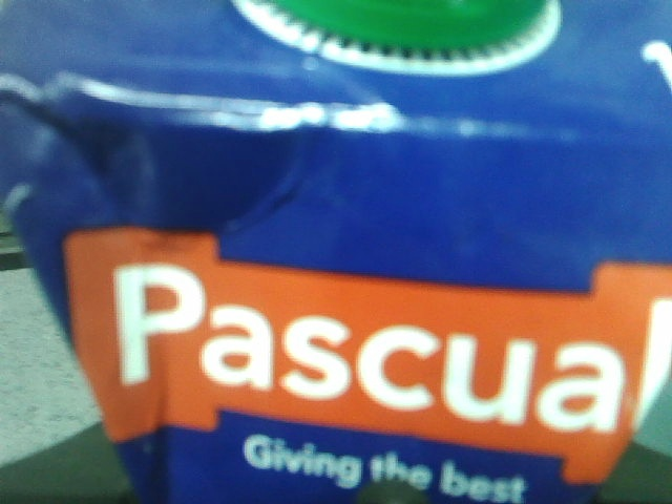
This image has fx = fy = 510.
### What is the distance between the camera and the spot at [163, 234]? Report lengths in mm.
The camera is 53 mm from the spot at [163, 234].

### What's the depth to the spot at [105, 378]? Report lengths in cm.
I'd say 5.8 cm.

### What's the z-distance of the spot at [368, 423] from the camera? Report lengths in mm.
57 mm or so.

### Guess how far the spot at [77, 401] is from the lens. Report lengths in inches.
Looks like 11.0 in.

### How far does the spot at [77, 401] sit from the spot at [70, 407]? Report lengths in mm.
Just about 5 mm.

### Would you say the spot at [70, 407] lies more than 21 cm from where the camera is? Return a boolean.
True

